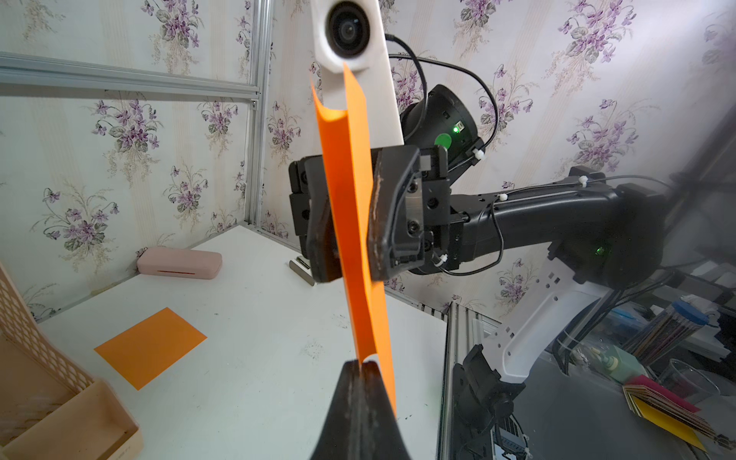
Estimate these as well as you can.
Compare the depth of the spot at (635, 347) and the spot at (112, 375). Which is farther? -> the spot at (635, 347)
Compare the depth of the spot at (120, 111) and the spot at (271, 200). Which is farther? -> the spot at (271, 200)
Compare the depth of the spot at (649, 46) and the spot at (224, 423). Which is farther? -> the spot at (649, 46)
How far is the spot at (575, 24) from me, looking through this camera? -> 51.9 cm
